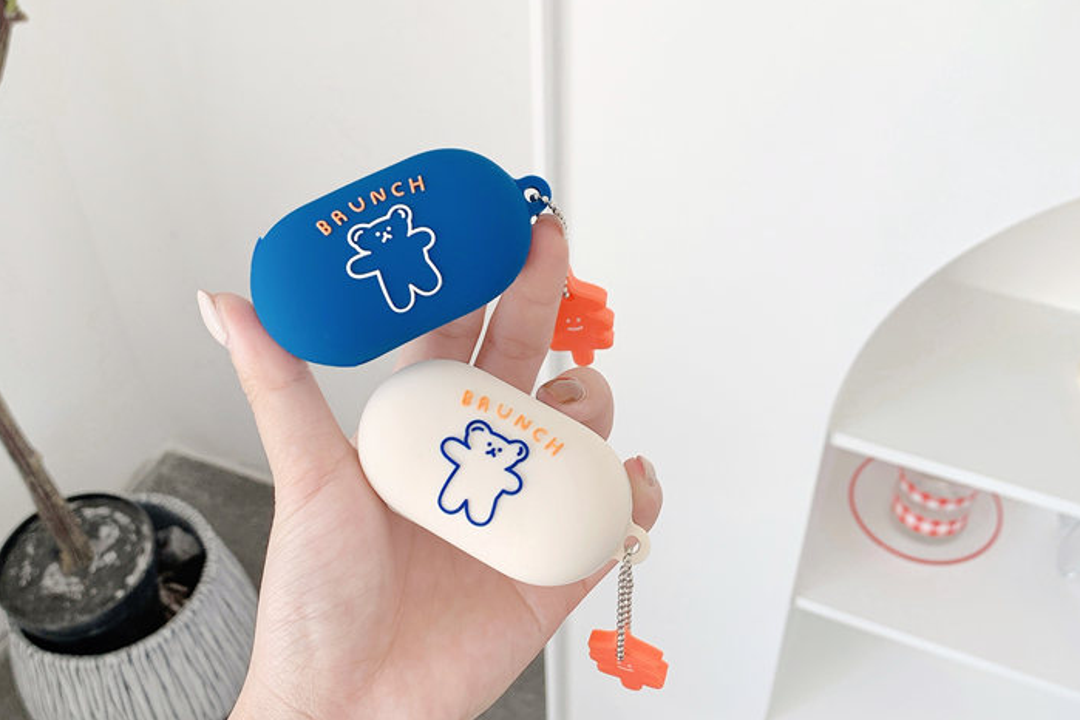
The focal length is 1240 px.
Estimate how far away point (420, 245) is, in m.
0.298
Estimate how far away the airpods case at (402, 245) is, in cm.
31.3
